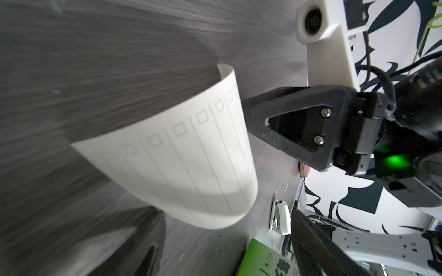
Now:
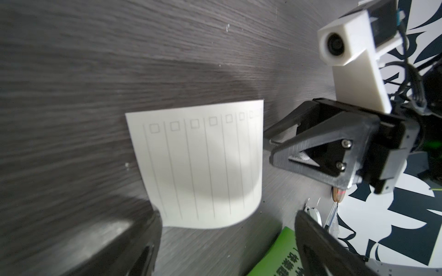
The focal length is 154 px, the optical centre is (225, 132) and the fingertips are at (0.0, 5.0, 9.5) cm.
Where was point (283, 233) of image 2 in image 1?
[251, 247]
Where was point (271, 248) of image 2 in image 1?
[240, 268]
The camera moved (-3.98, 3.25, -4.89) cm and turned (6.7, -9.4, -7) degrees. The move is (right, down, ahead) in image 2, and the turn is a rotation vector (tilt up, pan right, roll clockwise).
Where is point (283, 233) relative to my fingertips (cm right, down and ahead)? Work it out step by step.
Same point in image 1: (251, 247)
Lens distortion: small
Corrected for the turn = (251, 247) rotated by (-6.7, 9.4, 7) degrees = (264, 288)
Parallax in y = 288 - 233 = 55 px
Pixels from centre = 288 - 132 = 156 px
Depth = (focal length * move down - pixels from centre * move ahead) / parallax = (154 * 3.25 - 156 * (-4.89)) / 55 = (500.5 - (-762.84)) / 55 = 1263.34 / 55 = 23.0 cm
Right of the camera: about 8.7 cm
Down from the camera: about 14.1 cm
From the fingertips = (right, down, depth) - fingertips = (8.7, 14.1, 23.0) - (0.0, 5.0, 9.5) = (8.7, 9.1, 13.5) cm
Between the fingers? no
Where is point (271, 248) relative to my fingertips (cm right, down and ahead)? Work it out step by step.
Same point in image 1: (240, 268)
Lens distortion: small
Corrected for the turn = (240, 268) rotated by (-6.7, 9.4, 7) degrees = (249, 310)
Parallax in y = 310 - 248 = 62 px
Pixels from centre = 310 - 132 = 178 px
Depth = (focal length * move down - pixels from centre * move ahead) / parallax = (154 * 3.25 - 178 * (-4.89)) / 62 = (500.5 - (-870.42)) / 62 = 1370.92 / 62 = 22.1 cm
Right of the camera: about 6.6 cm
Down from the camera: about 15.6 cm
From the fingertips = (right, down, depth) - fingertips = (6.6, 15.6, 22.1) - (0.0, 5.0, 9.5) = (6.6, 10.6, 12.6) cm
Between the fingers? no
